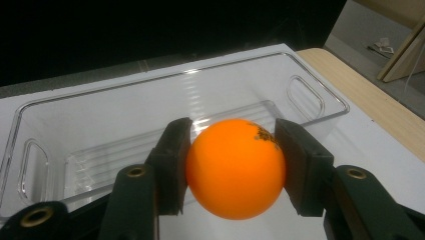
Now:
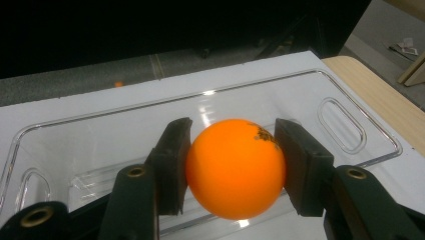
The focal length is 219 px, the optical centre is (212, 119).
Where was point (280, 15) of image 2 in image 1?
[263, 19]
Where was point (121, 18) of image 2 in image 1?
[109, 25]
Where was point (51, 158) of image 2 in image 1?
[48, 134]
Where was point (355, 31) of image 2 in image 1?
[335, 33]
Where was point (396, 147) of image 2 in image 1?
[344, 107]
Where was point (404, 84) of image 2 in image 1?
[383, 80]
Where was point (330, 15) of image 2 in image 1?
[309, 17]
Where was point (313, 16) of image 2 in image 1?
[294, 18]
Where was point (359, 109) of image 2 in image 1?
[317, 81]
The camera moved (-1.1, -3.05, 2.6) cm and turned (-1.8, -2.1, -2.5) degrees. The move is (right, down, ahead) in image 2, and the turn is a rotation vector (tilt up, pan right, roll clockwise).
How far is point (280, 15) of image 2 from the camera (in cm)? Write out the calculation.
In image 1: (263, 19)
Lens distortion: small
Without the rotation = (263, 19) rotated by (1.8, 2.1, 2.5) degrees = (277, 12)
Parallax in x = 277 − 280 = -3 px, too small to triangulate
Depth by eye ≈ 123.9 cm
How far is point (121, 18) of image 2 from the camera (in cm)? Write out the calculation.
In image 1: (109, 25)
Lens distortion: small
Without the rotation = (109, 25) rotated by (1.8, 2.1, 2.5) degrees = (122, 14)
Parallax in y = 14 − 18 = -4 px, too small to triangulate
Depth by eye ≈ 100.8 cm
